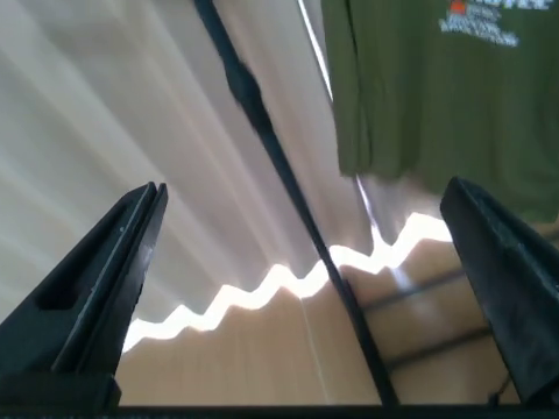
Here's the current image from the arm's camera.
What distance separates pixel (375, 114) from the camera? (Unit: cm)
~72 cm
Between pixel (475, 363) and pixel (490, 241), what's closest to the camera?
pixel (490, 241)
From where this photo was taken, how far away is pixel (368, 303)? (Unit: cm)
~107 cm
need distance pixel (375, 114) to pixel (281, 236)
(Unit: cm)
~44 cm
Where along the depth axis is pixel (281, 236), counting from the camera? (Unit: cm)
~103 cm
